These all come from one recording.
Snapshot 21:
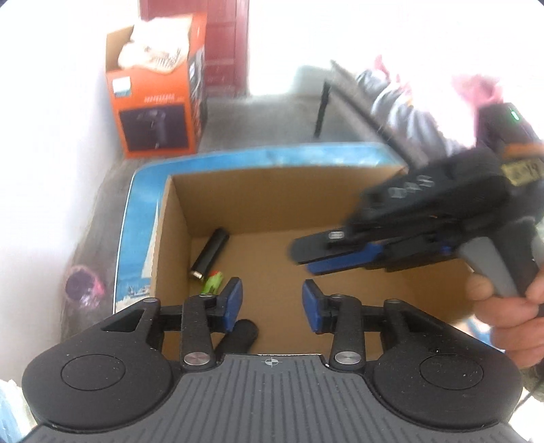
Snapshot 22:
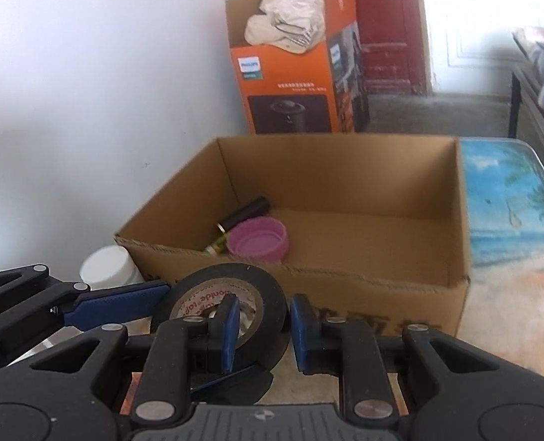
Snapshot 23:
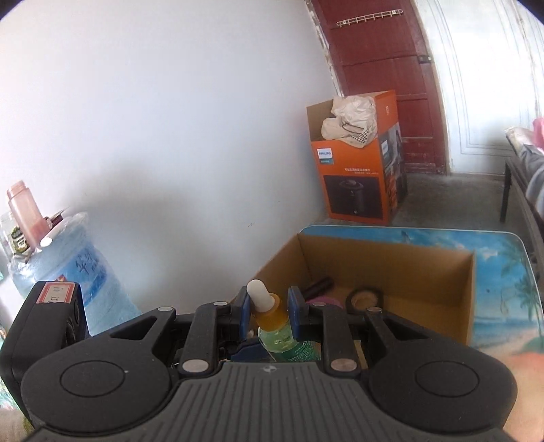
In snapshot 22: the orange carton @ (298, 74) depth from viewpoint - 131.0 centimetres
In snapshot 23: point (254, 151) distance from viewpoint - 116.7 centimetres
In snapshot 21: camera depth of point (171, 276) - 21.9 centimetres
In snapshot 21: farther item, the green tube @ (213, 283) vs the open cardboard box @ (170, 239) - the green tube
